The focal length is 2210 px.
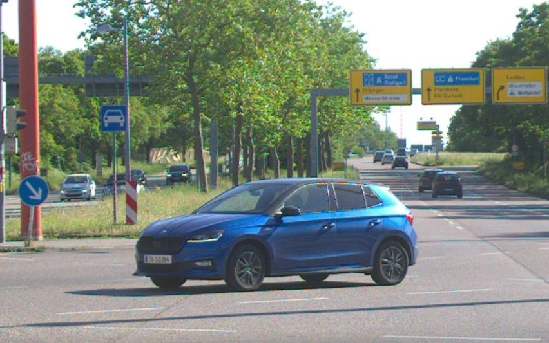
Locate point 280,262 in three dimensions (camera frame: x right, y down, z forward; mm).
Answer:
(80, 1153, 28229)

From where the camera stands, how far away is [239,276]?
28.0 meters

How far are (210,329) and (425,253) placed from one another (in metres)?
9.08

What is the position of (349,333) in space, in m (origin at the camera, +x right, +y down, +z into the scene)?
(0.70, 1.50, 20.59)

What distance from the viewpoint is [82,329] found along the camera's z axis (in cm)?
2119

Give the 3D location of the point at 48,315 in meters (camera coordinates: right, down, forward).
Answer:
(-2.37, 1.50, 23.21)

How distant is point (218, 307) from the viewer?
80.3 feet

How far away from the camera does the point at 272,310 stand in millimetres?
24148

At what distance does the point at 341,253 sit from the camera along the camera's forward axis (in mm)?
28792

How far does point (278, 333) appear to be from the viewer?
20.5 metres

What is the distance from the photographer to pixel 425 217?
97.5ft

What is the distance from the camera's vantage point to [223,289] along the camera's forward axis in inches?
1111

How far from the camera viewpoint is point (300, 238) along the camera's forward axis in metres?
28.4

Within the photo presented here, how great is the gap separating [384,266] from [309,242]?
4.26ft

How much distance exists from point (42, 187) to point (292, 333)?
929 inches

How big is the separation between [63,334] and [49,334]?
0.13m
